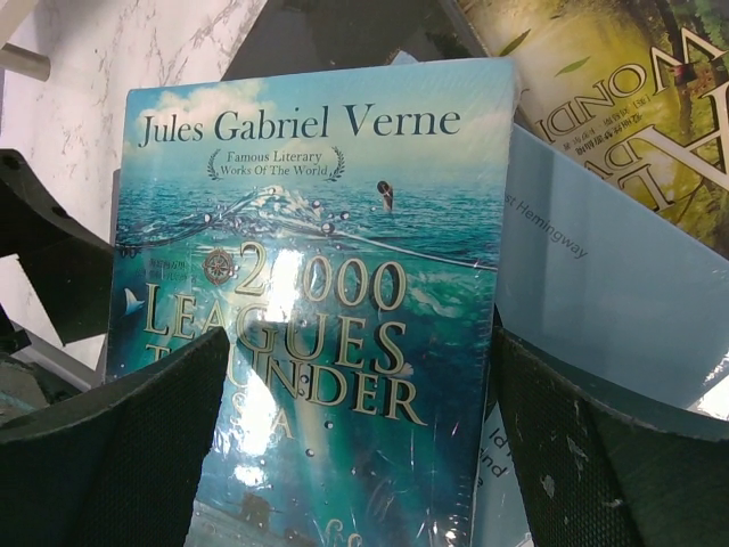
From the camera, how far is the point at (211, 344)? Approximately 5.2 in.
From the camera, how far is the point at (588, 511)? Approximately 3.3 in.
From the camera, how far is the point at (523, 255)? Approximately 5.7 in.
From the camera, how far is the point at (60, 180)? Approximately 17.4 in.
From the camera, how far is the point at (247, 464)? Approximately 6.0 in.
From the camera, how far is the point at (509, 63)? Approximately 4.9 in.
